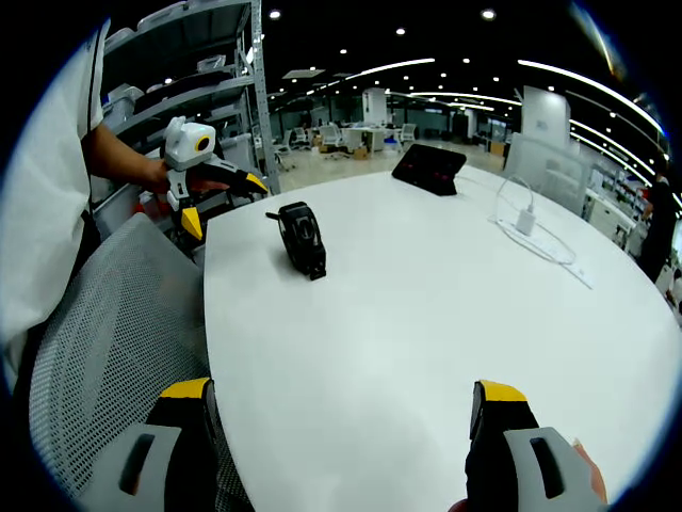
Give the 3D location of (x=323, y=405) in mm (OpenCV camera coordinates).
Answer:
(-18, 115, 168)

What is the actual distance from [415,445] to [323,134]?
516.8cm

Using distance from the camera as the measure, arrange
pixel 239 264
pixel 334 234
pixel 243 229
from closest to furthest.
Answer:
pixel 239 264 < pixel 334 234 < pixel 243 229

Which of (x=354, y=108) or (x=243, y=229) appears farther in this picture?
(x=354, y=108)

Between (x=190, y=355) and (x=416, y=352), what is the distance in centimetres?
26.3

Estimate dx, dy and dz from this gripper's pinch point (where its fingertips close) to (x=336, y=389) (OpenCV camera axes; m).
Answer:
(-0.011, 0.043, 0.055)

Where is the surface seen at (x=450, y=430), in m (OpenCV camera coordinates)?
(0.088, 0.133, 0.138)

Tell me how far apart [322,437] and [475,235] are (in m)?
0.40

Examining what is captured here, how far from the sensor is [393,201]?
497 mm

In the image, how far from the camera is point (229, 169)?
0.32 meters

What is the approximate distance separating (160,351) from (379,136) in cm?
453.6

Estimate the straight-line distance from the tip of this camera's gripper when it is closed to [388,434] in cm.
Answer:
7.9

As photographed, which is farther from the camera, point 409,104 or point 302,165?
point 409,104

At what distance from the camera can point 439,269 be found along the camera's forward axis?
0.30 meters

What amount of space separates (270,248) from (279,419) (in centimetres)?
27.7

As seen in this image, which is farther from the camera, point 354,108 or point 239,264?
point 354,108

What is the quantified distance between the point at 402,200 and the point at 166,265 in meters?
0.50

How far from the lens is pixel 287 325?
0.24 m

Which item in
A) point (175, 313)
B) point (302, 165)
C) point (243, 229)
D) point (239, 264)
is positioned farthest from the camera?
point (302, 165)

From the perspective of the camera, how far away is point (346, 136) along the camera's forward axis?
379.9 centimetres

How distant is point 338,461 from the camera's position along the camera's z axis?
12.8 cm

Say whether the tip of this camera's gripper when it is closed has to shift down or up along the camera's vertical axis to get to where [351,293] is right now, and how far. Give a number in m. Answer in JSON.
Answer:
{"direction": "up", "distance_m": 0.034}

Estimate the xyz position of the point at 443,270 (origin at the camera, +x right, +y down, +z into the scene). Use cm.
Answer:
(14.1, -0.1, 29.7)

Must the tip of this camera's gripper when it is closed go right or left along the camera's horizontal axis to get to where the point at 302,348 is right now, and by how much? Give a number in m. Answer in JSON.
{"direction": "left", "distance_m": 0.047}

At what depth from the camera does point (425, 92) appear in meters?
4.35

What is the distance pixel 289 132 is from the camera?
4644 millimetres

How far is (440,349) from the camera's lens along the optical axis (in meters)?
0.20
